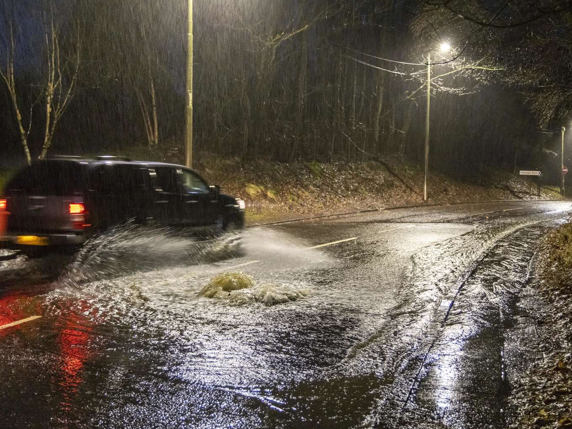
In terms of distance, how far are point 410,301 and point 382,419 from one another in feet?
12.8

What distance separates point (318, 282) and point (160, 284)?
252 centimetres

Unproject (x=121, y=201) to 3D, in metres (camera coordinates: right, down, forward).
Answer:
(-3.03, -0.25, 10.13)

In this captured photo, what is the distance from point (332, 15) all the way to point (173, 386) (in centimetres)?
2750

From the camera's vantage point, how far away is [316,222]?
20063 mm

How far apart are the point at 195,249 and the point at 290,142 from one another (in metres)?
20.9

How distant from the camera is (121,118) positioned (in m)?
36.4

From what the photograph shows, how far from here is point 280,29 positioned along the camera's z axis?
26.9 metres

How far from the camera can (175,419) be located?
157 inches

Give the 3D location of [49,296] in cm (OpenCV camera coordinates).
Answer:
(-340, 118, 794)

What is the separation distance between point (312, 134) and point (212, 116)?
6273mm

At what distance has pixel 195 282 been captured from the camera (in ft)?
28.7

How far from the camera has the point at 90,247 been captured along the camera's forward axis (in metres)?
9.56

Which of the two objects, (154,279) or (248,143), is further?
(248,143)

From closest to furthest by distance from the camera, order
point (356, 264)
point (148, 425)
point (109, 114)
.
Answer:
point (148, 425), point (356, 264), point (109, 114)

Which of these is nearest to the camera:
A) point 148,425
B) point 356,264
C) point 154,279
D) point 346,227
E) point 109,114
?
point 148,425

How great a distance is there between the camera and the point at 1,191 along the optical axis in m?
9.58

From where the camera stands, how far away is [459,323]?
6705 mm

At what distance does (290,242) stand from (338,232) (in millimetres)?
2909

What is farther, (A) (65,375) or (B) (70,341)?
(B) (70,341)

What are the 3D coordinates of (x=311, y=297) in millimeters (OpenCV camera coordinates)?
(374, 1200, 7949)

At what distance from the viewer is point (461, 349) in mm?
5721

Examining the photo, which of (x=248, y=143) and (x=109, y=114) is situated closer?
(x=248, y=143)
